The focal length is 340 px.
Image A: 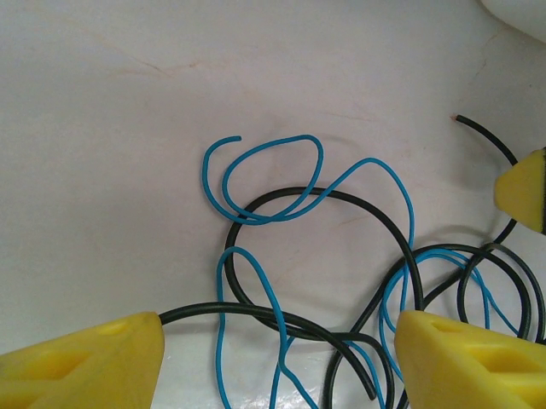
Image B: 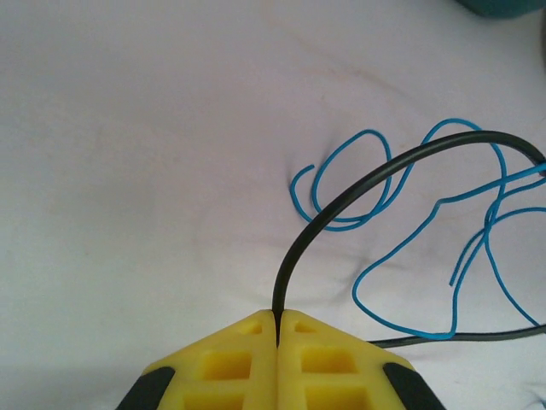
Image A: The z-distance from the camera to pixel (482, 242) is 18.2 centimeters.
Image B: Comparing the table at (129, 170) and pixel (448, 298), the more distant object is pixel (448, 298).
